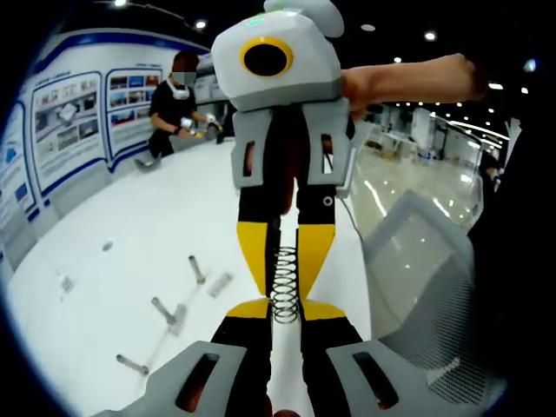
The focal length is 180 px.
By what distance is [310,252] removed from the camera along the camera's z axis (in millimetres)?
97

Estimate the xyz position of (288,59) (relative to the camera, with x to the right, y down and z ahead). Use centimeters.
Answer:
(0.4, -7.9, 7.0)

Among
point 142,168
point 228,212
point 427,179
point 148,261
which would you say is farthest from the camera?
point 427,179

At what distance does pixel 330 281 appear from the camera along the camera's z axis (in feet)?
0.953

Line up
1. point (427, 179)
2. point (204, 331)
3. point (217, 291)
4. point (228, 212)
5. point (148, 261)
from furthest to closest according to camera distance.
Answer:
1. point (427, 179)
2. point (228, 212)
3. point (148, 261)
4. point (217, 291)
5. point (204, 331)

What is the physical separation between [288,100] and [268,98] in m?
0.013

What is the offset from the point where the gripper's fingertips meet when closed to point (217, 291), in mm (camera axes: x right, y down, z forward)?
(-104, 66, 146)

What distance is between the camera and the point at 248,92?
0.310ft

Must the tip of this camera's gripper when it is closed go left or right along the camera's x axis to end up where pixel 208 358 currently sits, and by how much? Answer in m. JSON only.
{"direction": "left", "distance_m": 0.029}

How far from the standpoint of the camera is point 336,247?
1.204 ft

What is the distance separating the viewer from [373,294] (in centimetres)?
27.2

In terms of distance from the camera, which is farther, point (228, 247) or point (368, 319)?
point (228, 247)

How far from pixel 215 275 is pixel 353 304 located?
23.3cm

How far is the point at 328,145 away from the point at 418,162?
6.528 meters

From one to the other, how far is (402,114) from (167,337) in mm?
7064

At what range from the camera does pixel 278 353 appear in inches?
7.29

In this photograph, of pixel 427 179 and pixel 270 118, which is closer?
pixel 270 118

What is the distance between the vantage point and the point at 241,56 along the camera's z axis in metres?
0.068

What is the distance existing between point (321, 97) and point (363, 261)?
316 millimetres

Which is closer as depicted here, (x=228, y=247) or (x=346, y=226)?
(x=228, y=247)

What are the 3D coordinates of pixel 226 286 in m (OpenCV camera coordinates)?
(-0.090, 0.120, 0.276)

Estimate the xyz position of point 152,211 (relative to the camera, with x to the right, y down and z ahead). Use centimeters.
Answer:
(-39.3, -0.4, 46.5)

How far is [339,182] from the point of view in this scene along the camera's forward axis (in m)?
0.098

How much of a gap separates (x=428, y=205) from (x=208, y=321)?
39.6cm

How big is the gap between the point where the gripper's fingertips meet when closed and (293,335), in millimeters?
142

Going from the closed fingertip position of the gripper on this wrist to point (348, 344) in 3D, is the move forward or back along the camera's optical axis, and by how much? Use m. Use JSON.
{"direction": "back", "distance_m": 0.060}

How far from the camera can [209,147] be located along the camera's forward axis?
1.279 m
